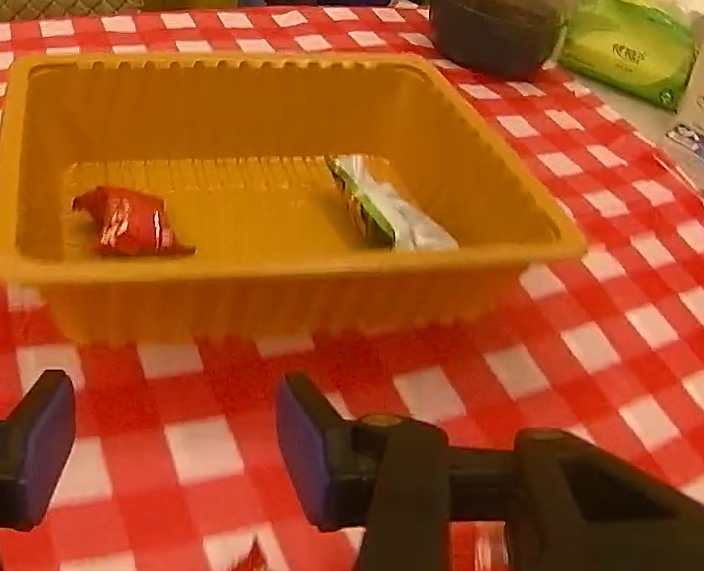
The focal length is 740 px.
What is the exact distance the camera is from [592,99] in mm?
661

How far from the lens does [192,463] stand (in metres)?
0.30

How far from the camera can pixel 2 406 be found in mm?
291

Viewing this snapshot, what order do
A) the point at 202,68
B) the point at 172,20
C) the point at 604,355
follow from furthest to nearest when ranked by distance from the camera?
the point at 172,20
the point at 202,68
the point at 604,355

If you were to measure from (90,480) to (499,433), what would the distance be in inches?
7.29

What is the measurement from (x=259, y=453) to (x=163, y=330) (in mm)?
72

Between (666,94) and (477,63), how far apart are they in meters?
0.21

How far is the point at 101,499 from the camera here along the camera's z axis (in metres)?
0.27

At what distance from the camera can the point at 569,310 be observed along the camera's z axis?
0.42m

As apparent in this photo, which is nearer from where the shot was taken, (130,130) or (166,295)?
(166,295)

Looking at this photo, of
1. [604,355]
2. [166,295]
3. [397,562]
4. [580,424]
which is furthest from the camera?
[604,355]

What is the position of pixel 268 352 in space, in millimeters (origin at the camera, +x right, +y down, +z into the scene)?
(-39, 32, 351)

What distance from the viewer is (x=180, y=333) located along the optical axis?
33.5 centimetres

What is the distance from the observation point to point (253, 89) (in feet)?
1.49

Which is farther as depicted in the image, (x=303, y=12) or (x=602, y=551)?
(x=303, y=12)

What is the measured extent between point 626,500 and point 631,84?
0.70 m

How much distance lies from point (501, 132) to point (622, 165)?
0.344 ft

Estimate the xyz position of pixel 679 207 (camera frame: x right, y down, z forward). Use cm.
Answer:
(25.6, -5.2, 53.3)

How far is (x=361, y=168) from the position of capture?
44.5cm

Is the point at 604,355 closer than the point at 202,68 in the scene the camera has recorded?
Yes

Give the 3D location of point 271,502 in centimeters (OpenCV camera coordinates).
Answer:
(-3.0, 8.8, 29.2)

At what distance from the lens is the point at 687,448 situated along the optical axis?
1.176 feet
